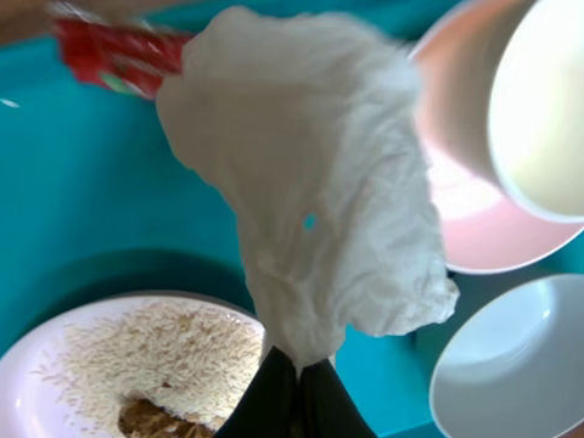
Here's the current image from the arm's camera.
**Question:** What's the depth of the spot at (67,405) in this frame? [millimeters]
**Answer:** Maybe 226 millimeters.

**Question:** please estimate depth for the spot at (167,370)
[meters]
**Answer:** 0.218 meters, roughly.

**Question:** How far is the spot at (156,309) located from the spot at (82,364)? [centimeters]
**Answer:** Straight line: 5.4 centimeters.

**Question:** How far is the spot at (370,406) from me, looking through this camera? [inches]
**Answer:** Looks like 10.4 inches.

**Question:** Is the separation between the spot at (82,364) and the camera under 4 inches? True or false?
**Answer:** false

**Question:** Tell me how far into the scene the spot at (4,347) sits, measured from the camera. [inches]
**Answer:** Estimated at 8.4 inches.

